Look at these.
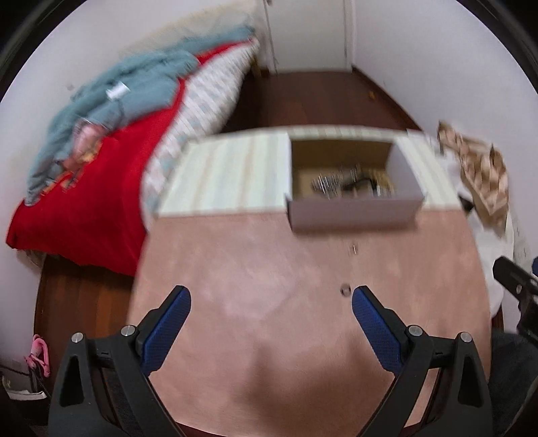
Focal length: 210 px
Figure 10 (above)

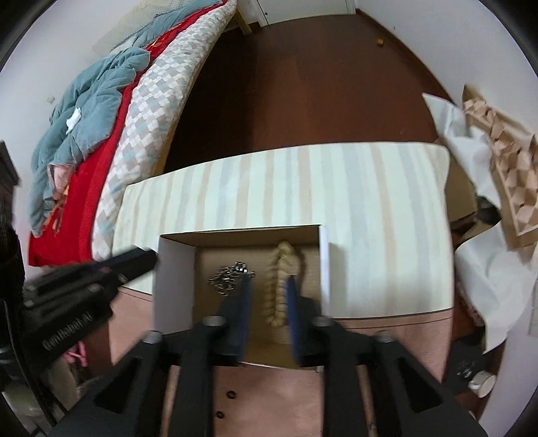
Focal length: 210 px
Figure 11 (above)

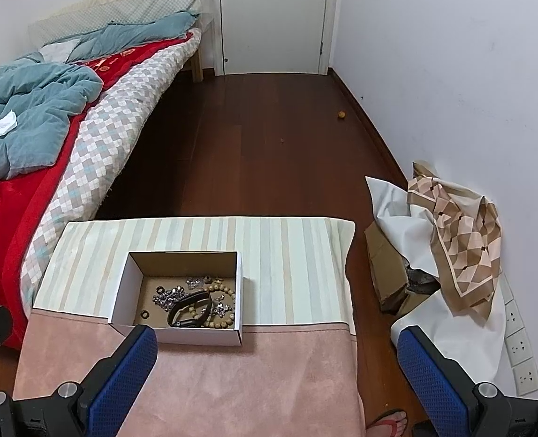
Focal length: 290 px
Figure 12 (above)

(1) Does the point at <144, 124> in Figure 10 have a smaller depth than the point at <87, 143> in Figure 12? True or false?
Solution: True
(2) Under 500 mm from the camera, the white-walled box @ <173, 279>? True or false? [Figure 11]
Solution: True
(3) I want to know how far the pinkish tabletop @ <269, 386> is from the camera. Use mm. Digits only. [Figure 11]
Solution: 198
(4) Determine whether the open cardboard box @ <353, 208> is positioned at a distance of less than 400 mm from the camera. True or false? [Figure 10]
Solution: True
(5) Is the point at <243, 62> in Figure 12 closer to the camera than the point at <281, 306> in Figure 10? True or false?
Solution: False
